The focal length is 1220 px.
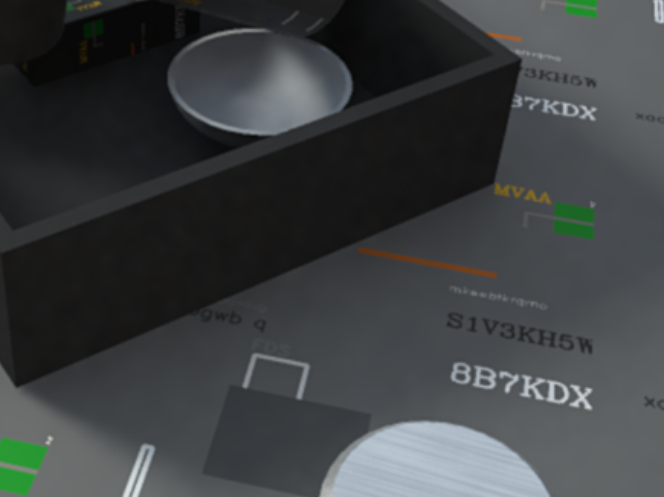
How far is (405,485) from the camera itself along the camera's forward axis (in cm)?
43.3

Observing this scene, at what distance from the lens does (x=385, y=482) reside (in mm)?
433

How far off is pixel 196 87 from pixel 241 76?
0.03 meters

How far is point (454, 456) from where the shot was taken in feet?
1.46

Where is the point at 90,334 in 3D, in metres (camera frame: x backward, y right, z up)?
(-0.500, -0.099, -0.036)

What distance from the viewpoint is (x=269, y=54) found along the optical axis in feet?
2.14

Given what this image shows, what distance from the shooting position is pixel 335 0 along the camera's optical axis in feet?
2.02

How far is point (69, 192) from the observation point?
57.9 cm

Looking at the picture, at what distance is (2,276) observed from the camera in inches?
17.74

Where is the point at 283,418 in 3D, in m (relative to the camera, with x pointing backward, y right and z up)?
(-0.494, -0.020, -0.068)

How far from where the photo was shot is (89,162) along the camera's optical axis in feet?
1.96
